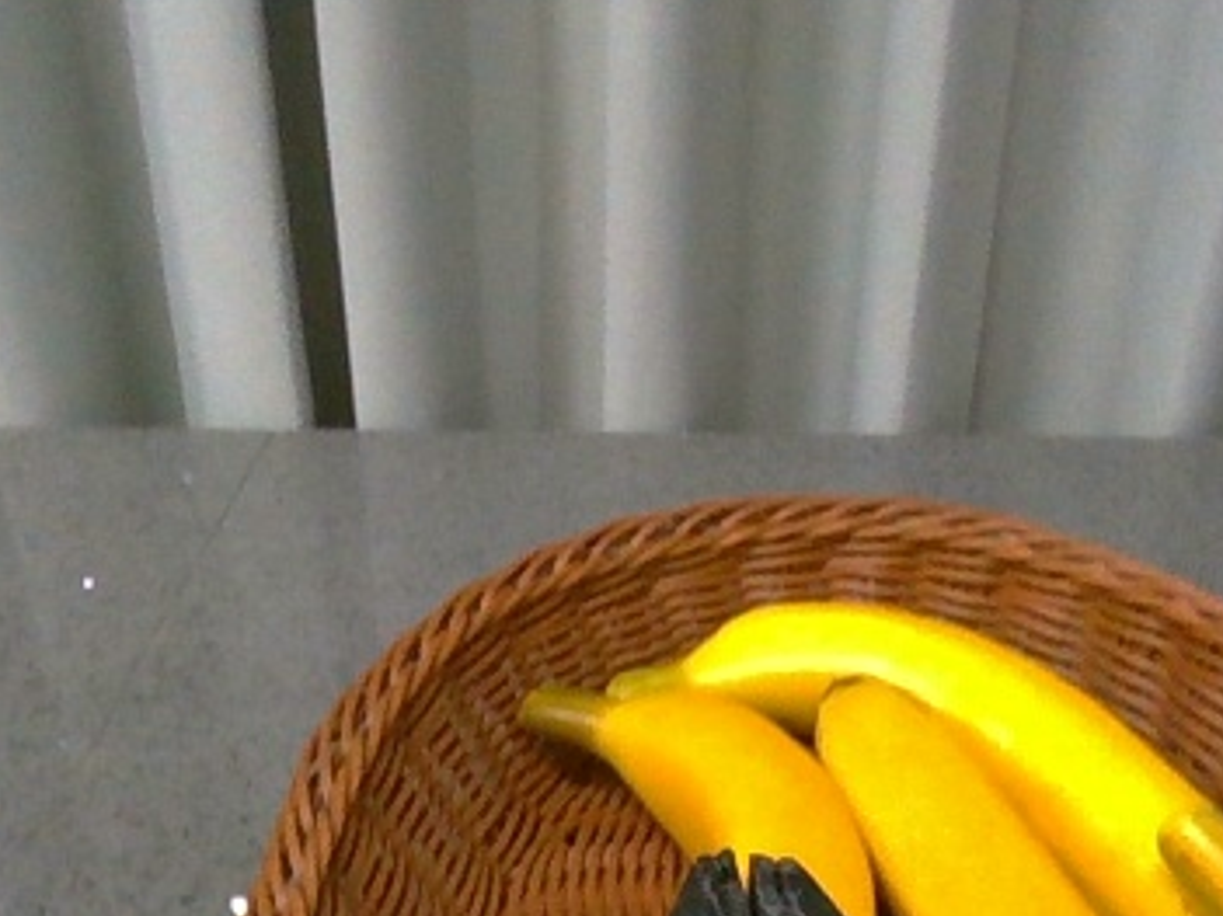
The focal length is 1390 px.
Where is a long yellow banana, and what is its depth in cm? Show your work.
Position in the image: (709, 767)
Edge pixels: (681, 842), (773, 724)
Apparent size = √((773 − 681)² + (842 − 724)²) = 150 px
True size ≈ 3.8 cm
Distance from the camera = focal length × true size ÷ apparent size = 1390 × 3.8 ÷ 150 = 35.2 cm
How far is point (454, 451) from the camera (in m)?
0.607
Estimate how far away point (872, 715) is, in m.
0.349
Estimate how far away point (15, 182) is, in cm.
59.6
